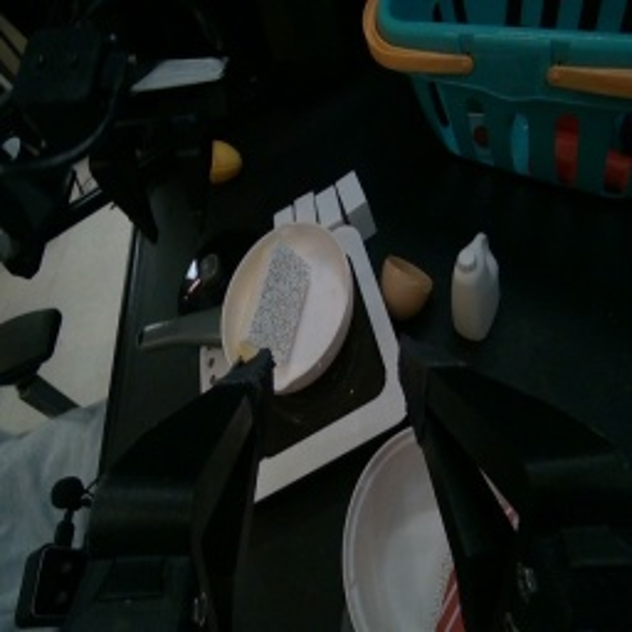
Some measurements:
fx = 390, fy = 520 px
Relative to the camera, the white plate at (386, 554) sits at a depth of 10 inches.
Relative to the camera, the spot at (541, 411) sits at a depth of 3 inches.
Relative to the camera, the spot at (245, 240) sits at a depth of 18 inches.
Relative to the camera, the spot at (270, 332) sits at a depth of 12 inches.
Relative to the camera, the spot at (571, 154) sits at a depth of 11 inches.
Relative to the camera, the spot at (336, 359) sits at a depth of 12 inches.
